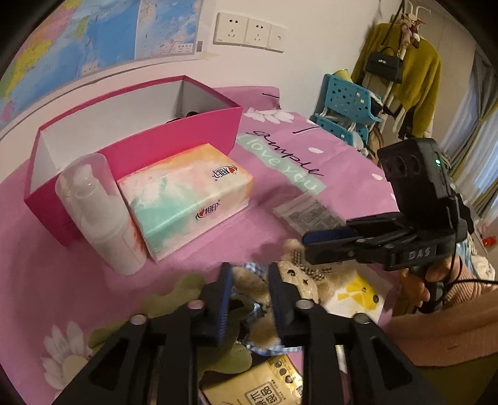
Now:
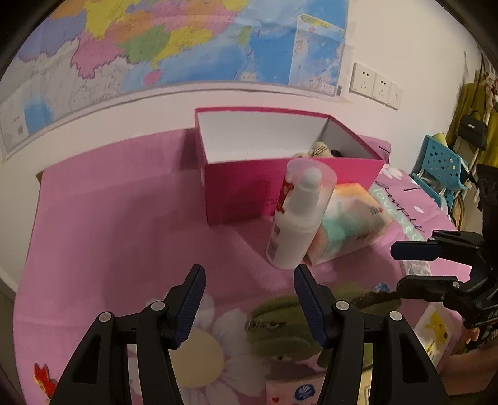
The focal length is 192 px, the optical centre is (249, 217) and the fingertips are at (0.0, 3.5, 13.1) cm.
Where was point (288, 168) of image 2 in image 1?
[60, 179]
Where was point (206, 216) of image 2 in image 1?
[57, 240]
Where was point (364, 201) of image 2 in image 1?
[207, 164]
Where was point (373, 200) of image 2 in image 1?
[226, 158]
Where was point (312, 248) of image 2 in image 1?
[146, 244]
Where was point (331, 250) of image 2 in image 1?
[162, 242]
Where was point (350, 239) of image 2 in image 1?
[182, 222]
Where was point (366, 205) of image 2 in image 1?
[209, 169]
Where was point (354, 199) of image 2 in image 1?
[191, 167]
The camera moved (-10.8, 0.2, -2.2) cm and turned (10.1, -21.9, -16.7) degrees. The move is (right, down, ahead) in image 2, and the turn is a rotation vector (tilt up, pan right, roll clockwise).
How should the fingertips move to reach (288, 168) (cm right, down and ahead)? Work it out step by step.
Match in image 1: (60, 179)
Lens distortion: too large to triangulate
Estimated depth: about 14.1 cm
Right of the camera = (x - centre x) * depth / focal length = (288 - 249) * 14.1 / 192 = 2.9 cm
Down from the camera = (y - centre y) * depth / focal length = (168 - 217) * 14.1 / 192 = -3.6 cm
From the fingertips = (right, down, depth) - fingertips = (2.9, -3.6, 14.1) - (0.0, 3.5, 13.1) = (2.9, -7.1, 1.0) cm
Would the fingertips close on that exact spot? no
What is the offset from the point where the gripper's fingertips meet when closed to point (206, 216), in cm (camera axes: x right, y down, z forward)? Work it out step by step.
Match in image 1: (57, 240)
Lens distortion: too large to triangulate
Estimated depth: about 24.8 cm
Right of the camera: about -5.7 cm
Down from the camera: about 0.0 cm
From the fingertips = (right, down, depth) - fingertips = (-5.7, 0.0, 24.8) - (0.0, 3.5, 13.1) = (-5.7, -3.5, 11.7) cm
Would the fingertips close on that exact spot? no
